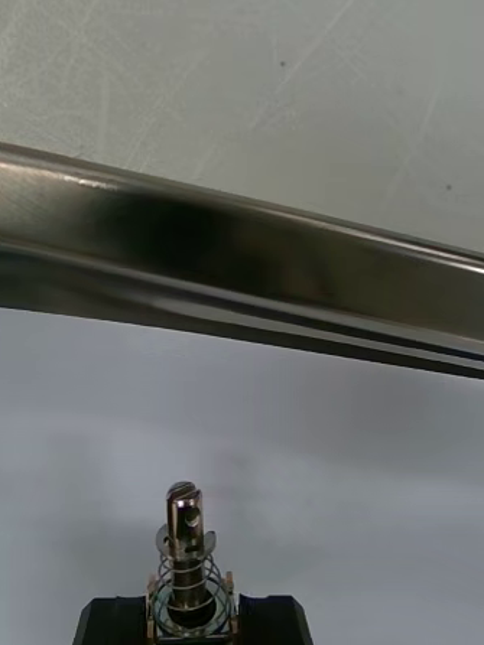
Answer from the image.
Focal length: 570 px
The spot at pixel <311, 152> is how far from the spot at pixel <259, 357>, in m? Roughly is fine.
roughly 0.04 meters
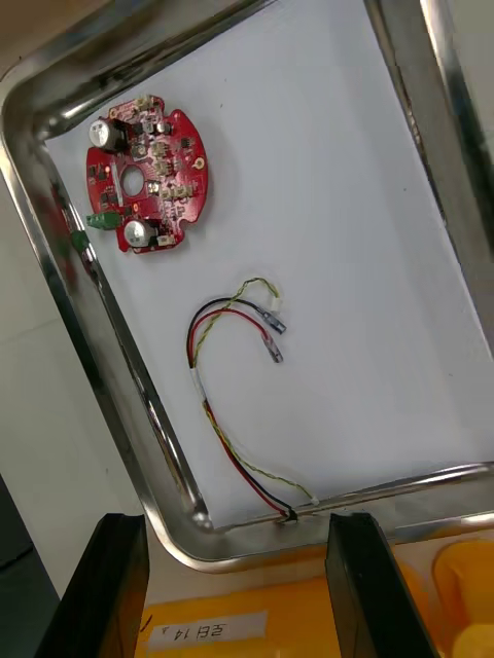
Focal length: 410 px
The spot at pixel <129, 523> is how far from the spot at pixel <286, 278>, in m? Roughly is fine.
roughly 0.19 meters
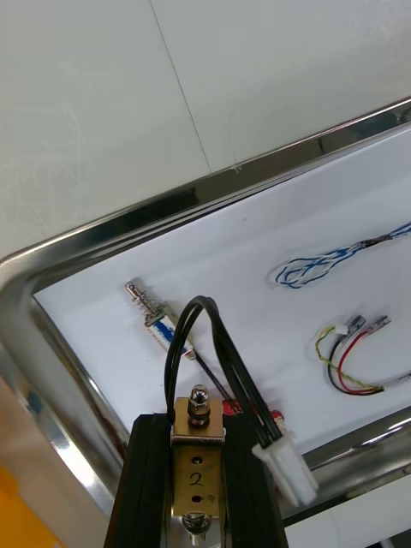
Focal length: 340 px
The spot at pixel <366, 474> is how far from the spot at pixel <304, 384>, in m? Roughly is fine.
roughly 0.09 meters
